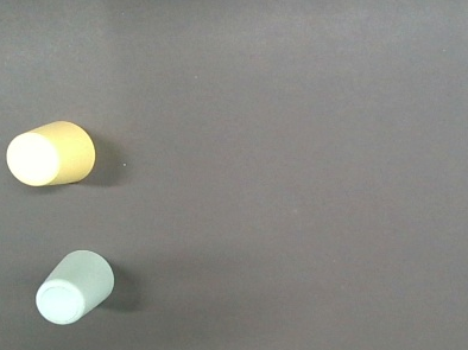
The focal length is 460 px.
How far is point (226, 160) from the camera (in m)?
0.571
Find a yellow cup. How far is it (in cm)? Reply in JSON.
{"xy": [54, 154], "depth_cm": 48.8}
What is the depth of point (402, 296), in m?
0.622
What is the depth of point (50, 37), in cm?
53.1
